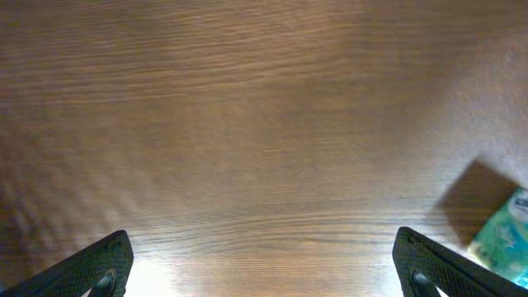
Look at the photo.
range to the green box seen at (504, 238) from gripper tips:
9.8 inches
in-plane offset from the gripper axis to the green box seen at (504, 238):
right 8.1 inches / down 3.8 inches
